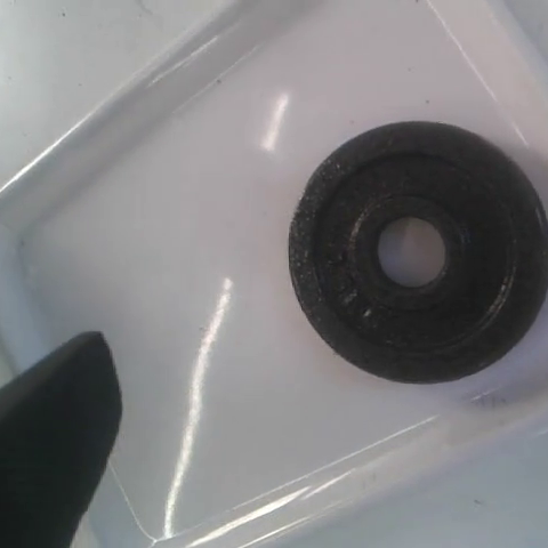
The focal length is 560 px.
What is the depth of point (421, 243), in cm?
20.7
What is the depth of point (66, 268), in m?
0.273
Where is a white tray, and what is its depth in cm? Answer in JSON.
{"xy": [167, 285], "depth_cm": 25.2}
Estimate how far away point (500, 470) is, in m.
0.205
